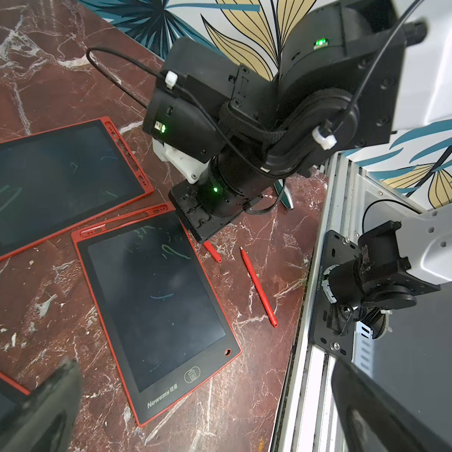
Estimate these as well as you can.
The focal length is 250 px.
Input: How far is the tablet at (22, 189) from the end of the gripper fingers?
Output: 13.3 inches
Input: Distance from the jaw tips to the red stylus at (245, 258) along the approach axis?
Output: 10.5 inches
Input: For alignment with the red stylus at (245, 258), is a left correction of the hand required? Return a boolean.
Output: False
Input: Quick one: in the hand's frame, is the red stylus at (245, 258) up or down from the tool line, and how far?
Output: 5.2 inches down
